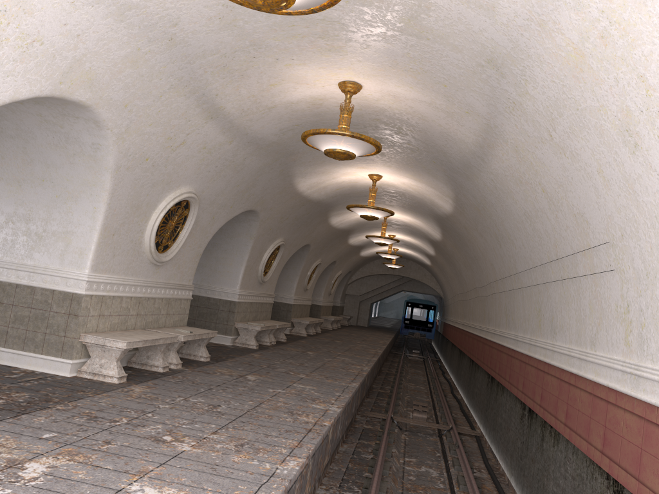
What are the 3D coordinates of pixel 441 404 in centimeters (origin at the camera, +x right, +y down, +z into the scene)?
(291, 411, 1486)

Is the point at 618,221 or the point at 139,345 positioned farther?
the point at 139,345

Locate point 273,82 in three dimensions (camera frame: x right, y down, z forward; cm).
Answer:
(-68, -200, 693)

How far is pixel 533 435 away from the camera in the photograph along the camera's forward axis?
7762 mm

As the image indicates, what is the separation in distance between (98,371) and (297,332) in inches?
473

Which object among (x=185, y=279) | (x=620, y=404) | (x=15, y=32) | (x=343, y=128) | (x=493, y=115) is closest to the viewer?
(x=15, y=32)

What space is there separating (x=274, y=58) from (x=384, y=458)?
597cm

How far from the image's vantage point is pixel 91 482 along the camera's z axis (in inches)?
141

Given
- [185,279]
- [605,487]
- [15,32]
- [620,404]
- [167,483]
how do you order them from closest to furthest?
[167,483]
[15,32]
[620,404]
[605,487]
[185,279]

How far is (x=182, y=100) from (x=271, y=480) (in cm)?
429

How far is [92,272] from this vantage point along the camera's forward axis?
691 cm

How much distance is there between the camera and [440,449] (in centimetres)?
1068

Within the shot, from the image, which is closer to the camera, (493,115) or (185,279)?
(493,115)

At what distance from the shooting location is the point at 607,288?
504 cm

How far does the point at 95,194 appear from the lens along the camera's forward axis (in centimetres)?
672

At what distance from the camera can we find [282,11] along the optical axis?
3.87m

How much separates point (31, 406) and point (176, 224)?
12.9 feet

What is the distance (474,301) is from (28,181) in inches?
474

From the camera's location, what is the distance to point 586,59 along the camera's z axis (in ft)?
12.5

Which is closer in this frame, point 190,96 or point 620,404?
point 620,404

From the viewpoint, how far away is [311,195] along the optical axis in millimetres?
12800

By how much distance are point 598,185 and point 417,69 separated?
2340 mm

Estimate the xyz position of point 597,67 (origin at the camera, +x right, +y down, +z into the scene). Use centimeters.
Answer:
(176, -118, 375)
